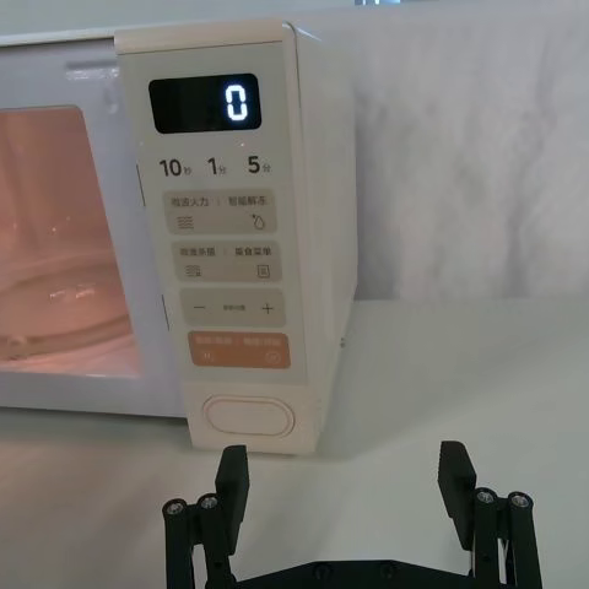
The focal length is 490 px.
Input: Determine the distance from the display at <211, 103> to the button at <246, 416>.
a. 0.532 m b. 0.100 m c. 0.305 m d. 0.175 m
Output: d.
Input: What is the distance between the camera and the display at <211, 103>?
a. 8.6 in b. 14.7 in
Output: a.
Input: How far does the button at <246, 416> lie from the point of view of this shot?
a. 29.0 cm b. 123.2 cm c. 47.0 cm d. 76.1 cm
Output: a.
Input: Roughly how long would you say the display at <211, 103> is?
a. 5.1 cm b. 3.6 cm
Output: a.
